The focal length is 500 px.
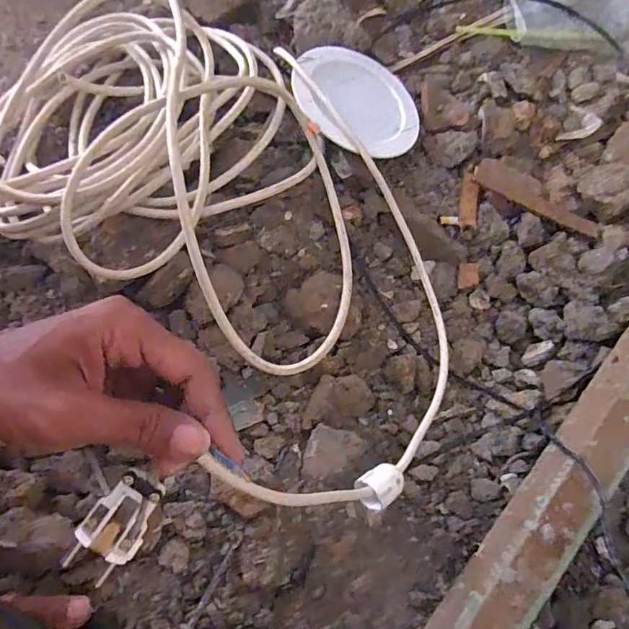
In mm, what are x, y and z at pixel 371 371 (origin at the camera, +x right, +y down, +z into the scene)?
(65, 67, 585)

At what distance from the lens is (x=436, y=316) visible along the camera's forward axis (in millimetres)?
623

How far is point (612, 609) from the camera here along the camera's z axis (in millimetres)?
497

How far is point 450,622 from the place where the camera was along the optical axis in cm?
45.1

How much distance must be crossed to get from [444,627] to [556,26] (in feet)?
2.697

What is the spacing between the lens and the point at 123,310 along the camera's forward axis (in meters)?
0.222

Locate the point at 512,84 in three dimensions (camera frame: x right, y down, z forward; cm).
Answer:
(28.2, -32.8, 74.9)

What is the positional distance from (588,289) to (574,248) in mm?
66

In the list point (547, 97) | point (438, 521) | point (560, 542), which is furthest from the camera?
point (547, 97)

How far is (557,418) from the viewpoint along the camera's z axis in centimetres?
56.9

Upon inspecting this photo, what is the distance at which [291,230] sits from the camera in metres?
0.627

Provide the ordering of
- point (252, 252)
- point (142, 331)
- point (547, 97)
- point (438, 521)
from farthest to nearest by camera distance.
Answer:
point (547, 97) → point (252, 252) → point (438, 521) → point (142, 331)

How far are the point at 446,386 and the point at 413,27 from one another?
1.794 ft

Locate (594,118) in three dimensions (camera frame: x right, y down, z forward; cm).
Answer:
(39.8, -27.8, 75.0)

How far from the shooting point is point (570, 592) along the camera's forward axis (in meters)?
0.517

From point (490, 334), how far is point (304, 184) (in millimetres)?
299

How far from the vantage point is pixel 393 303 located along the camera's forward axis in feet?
2.062

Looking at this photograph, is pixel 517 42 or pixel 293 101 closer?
pixel 293 101

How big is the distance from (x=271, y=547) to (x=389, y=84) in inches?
24.00

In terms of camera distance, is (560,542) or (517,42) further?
(517,42)

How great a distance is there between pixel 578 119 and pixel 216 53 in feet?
1.741

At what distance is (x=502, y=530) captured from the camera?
1.595 ft
